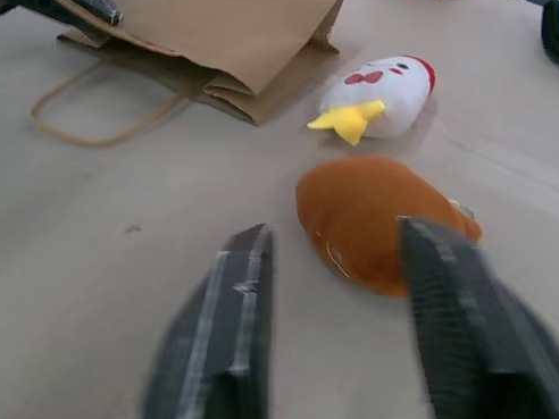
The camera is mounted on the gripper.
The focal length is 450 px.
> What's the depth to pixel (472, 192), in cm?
30.4 cm
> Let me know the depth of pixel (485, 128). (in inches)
14.1 in
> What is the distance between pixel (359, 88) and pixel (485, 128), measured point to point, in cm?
13.5 cm
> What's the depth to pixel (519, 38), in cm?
49.4 cm
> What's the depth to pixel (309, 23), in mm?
349 mm
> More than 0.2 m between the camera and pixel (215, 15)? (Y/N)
Y
